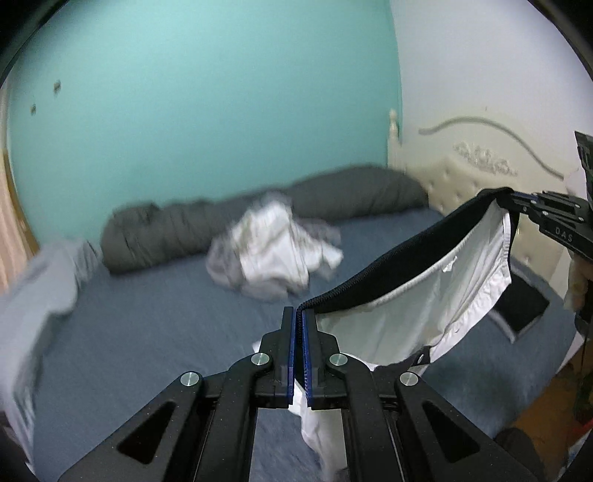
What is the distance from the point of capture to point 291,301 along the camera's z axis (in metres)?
0.657

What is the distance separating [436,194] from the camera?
3.193ft

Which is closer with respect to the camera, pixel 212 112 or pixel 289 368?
pixel 289 368

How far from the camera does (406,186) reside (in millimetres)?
1019

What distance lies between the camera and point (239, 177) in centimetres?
104.3

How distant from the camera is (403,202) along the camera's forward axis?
1022 millimetres

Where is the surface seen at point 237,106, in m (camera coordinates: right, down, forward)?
(-0.266, -0.660, 0.854)

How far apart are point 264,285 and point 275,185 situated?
63.4 centimetres

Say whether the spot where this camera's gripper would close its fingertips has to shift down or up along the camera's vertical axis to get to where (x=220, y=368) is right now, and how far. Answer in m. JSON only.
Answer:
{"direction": "down", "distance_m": 0.240}

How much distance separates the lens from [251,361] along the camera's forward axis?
0.076 m

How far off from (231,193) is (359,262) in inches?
27.26

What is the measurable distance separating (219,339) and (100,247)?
0.666 meters

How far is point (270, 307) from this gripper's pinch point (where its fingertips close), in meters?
0.531

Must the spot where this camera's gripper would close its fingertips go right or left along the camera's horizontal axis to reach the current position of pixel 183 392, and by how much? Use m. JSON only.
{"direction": "left", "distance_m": 0.036}

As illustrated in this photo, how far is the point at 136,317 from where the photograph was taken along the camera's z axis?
1.951 ft

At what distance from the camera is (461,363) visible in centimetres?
40.1

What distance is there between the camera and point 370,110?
104.9 cm

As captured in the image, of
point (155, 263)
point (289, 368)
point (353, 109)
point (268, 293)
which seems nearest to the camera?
point (289, 368)

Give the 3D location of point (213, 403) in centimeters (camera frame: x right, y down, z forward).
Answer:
(-2.8, 5.2, 6.2)

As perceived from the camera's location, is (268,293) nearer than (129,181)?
Yes

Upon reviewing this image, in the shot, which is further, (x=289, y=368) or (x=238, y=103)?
(x=238, y=103)

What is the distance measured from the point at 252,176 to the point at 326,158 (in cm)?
40.6

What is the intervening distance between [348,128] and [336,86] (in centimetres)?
24.5

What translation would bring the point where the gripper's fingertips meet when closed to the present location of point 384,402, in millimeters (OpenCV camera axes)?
(30, 16, -69)

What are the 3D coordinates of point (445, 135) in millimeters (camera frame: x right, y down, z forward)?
(707, -558, 807)

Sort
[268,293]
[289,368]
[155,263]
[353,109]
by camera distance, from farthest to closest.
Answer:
[353,109] > [155,263] > [268,293] > [289,368]

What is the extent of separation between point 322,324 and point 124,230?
3.298 feet
